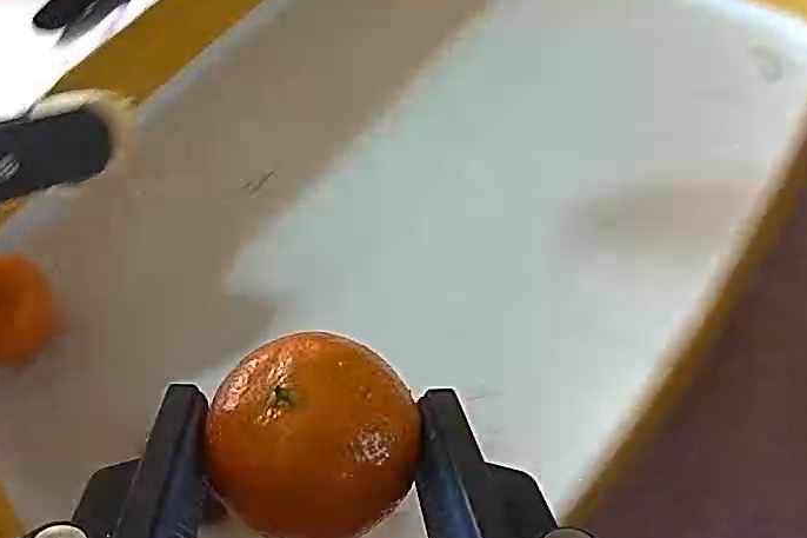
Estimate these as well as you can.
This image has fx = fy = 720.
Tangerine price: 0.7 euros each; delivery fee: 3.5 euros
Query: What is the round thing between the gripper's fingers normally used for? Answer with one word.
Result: Eating
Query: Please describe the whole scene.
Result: A gripper with two dark fingers is holding a round orange citrus fruit above a white surface with a yellow-brown border. Another orange object is partly visible at the left edge, below a dark, rounded object with a pale rim. A shadow covers much of the left side of the white surface, and a dull reddish-brown area lies beyond the border on the right.
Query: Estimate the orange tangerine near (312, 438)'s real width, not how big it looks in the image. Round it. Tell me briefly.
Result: From the image, the width of the orange tangerine near (312, 438) is estimated at 0.03 metres.
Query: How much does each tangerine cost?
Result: Each tangerine costs 0.7 euros.
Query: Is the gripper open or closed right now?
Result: Closed around a fruit
